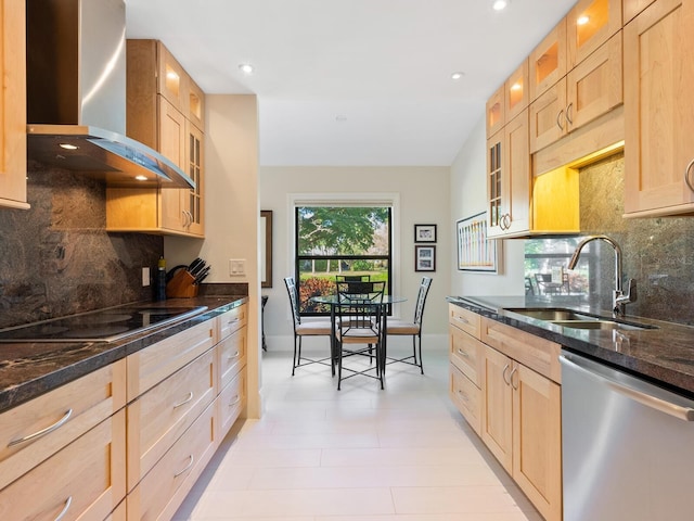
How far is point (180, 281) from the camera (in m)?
2.514
